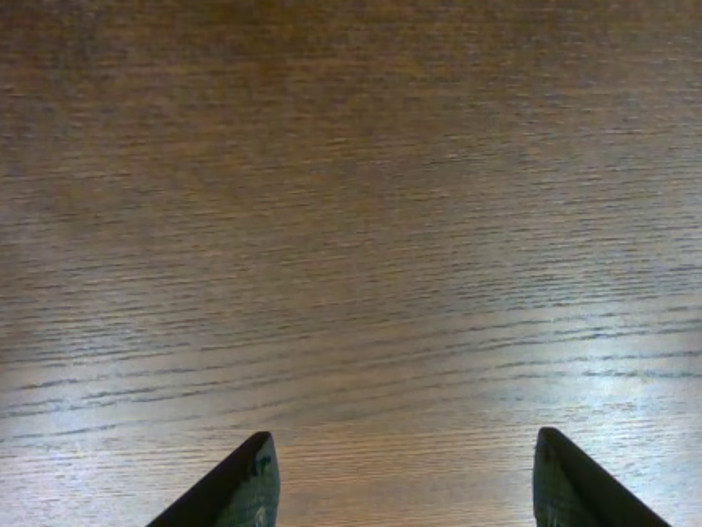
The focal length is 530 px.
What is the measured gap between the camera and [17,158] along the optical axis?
143 millimetres

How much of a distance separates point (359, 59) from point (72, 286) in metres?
0.10

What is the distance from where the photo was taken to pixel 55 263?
15.7 cm

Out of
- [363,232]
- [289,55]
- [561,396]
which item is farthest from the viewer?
[561,396]

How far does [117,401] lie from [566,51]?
171 mm

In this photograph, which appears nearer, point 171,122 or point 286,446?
point 171,122

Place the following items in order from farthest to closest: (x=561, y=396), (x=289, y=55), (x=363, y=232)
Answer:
1. (x=561, y=396)
2. (x=363, y=232)
3. (x=289, y=55)

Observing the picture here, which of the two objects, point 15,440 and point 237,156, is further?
point 15,440

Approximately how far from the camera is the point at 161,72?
13.3cm

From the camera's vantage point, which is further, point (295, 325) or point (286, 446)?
point (286, 446)

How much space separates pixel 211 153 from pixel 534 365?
0.395 feet

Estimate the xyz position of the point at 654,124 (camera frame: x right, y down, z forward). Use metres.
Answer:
(0.082, -0.038, 0.135)

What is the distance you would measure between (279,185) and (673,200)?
11.3 centimetres

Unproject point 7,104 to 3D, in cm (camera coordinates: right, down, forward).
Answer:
(-8.3, -3.8, 13.7)

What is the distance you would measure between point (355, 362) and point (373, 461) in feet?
0.15

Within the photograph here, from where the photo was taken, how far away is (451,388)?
0.581 feet

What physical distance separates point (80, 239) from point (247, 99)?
0.06 meters

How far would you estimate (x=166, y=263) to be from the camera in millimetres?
157

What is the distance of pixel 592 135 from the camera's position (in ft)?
0.45

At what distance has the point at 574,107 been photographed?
0.13 m

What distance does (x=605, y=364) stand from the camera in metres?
0.17

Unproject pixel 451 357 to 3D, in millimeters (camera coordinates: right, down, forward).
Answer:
(33, 31, 171)

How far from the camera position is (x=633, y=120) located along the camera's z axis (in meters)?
0.14
